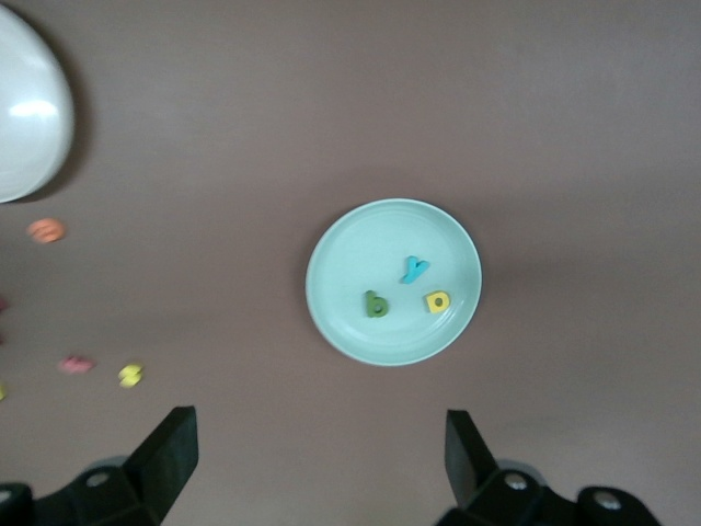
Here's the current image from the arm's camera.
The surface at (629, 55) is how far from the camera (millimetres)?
447
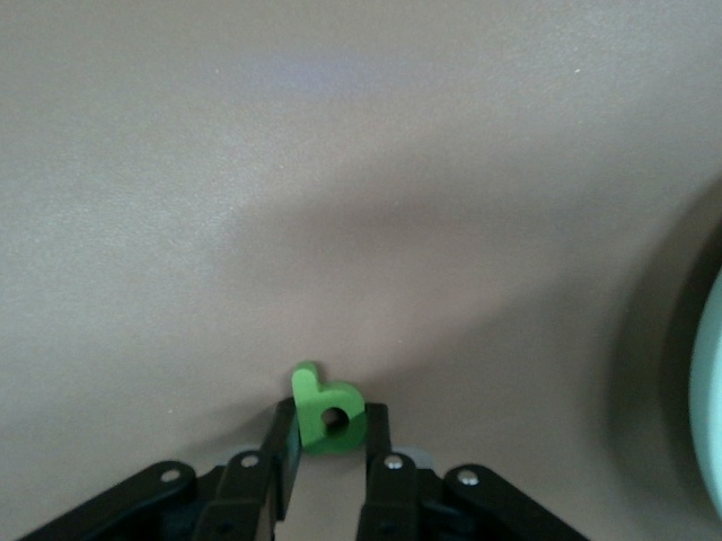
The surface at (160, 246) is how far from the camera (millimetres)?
149
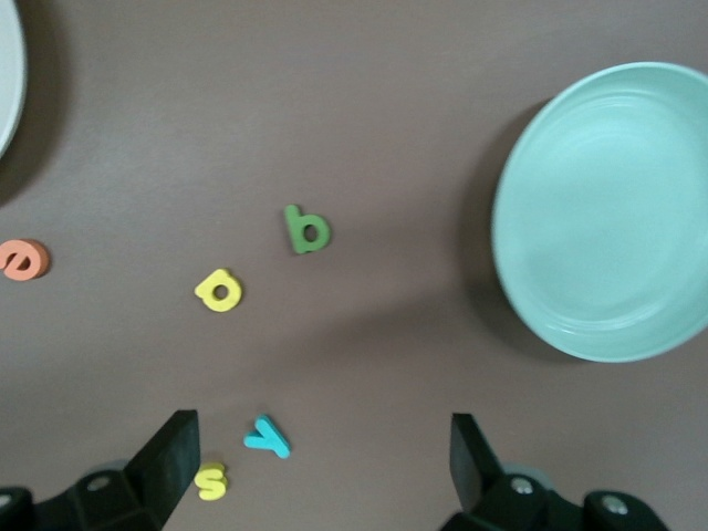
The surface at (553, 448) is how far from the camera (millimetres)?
338
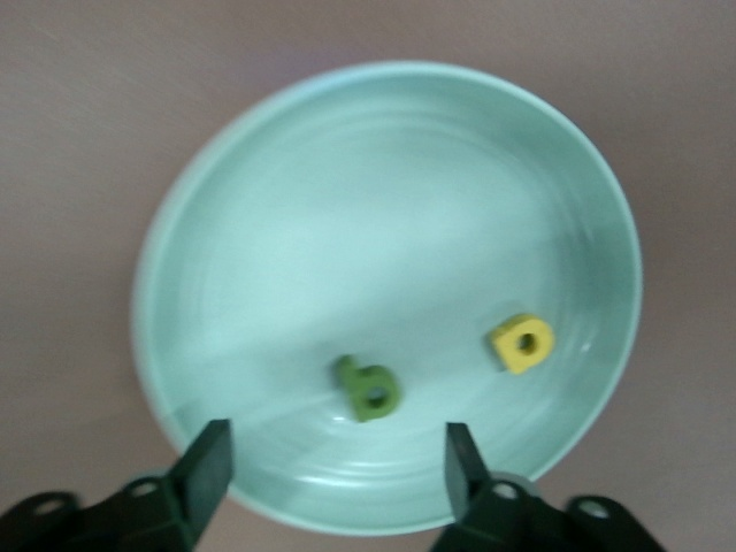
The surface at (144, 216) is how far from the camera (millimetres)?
172
